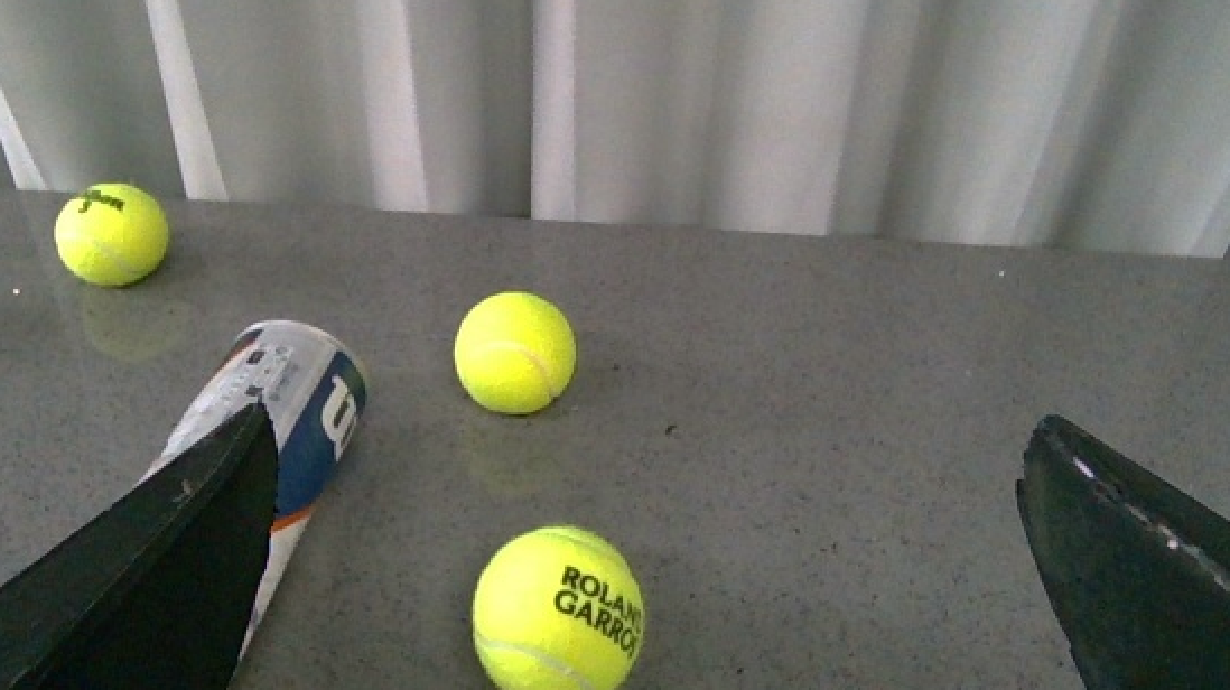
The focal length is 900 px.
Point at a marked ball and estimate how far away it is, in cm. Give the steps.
Pixel: (556, 614)
Endpoints: (473, 619), (644, 619)
Size in pixels = 644 - 473 = 171 px
Actual size ≈ 6.6 cm
Depth = focal length × actual size / size in pixels = 900 × 6.6 / 171 = 34.7 cm
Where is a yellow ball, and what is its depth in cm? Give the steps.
Pixel: (511, 341)
Endpoints: (515, 292), (515, 413)
Size in pixels = 413 - 292 = 121 px
Actual size ≈ 6.6 cm
Depth = focal length × actual size / size in pixels = 900 × 6.6 / 121 = 49.1 cm
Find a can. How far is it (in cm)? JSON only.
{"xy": [287, 368], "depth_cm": 42.5}
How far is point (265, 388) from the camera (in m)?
0.412
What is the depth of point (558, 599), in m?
0.332
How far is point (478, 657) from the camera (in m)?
0.377
